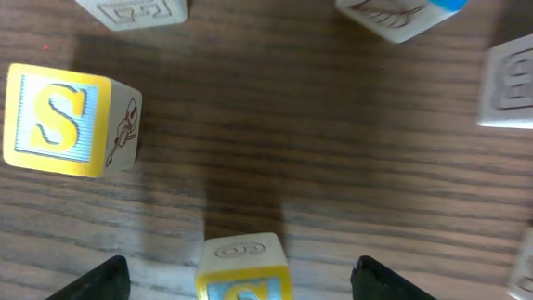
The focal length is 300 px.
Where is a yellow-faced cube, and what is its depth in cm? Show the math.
Location: (242, 273)
Edge pixels: (197, 291), (290, 282)
Span in the image = sqrt((290 - 197)^2 + (291 - 282)^2) = 93 px
Actual span ≈ 2.9 cm
Depth = focal length * actual span / span in the image = 300 * 2.9 / 93 = 9.4 cm
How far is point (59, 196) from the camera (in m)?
0.120
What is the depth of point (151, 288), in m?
0.125
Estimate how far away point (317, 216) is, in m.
0.122
